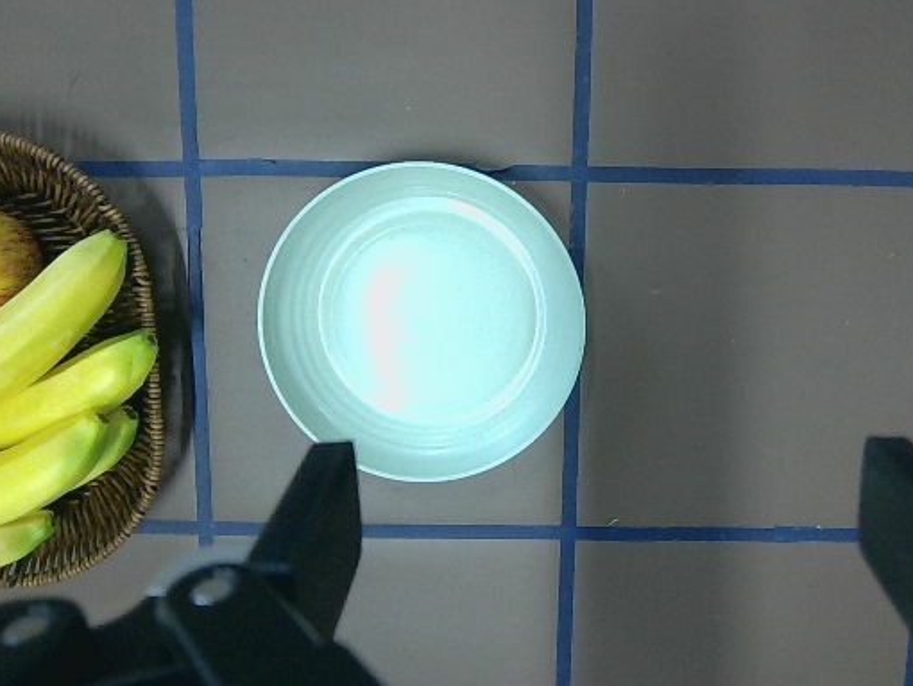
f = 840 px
gripper lateral delta to the plate at <423, 305> - 97 mm left.
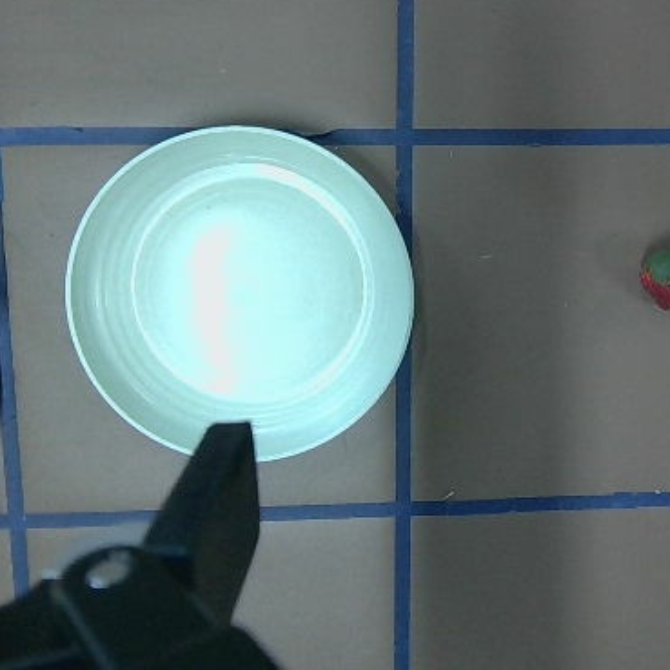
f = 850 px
gripper lateral delta to the plate at <242, 275> - 141 mm left.
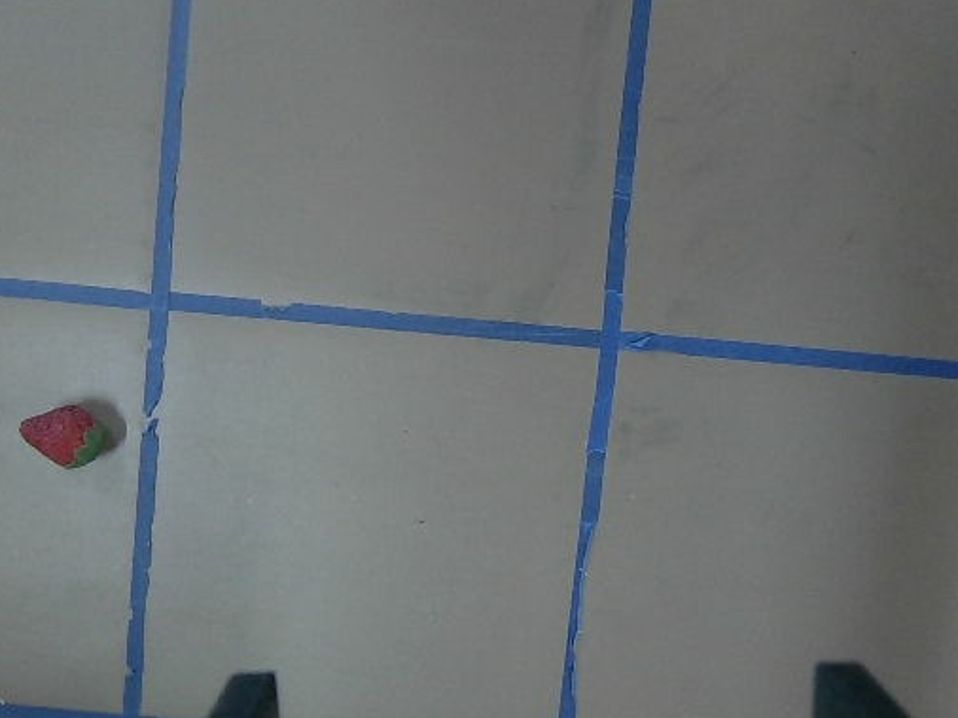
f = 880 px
gripper lateral delta to the strawberry at <65, 434> - 224 mm left.
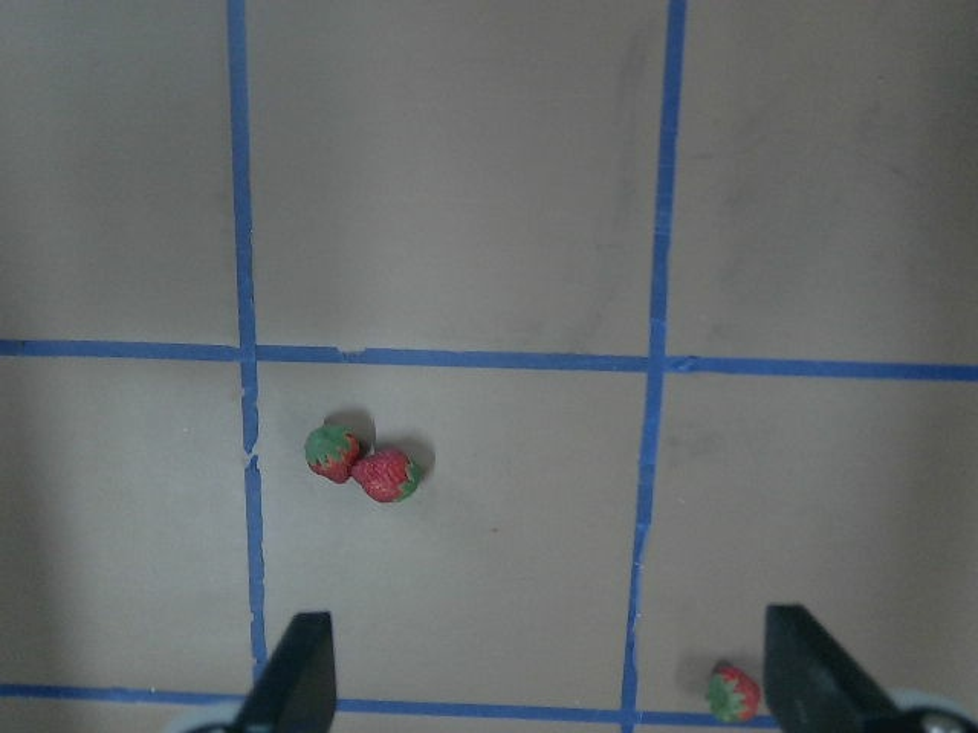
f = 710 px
gripper lateral delta to the strawberry at <388, 474> - 73 mm left.
